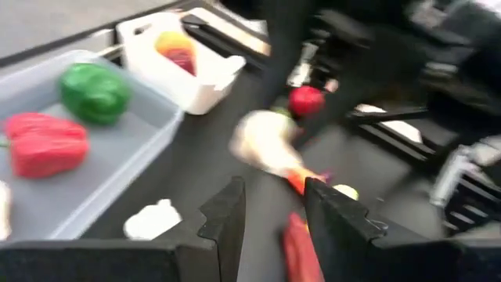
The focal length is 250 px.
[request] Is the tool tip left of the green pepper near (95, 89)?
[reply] no
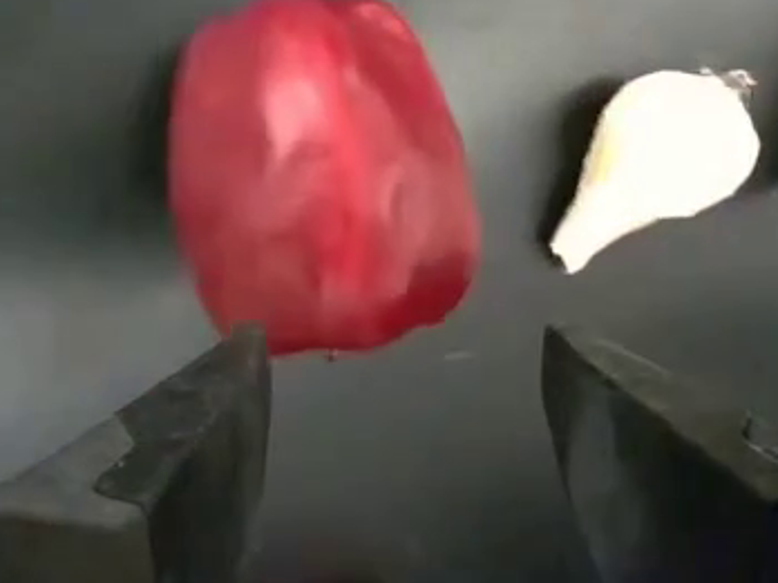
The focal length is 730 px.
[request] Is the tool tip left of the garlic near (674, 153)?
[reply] yes
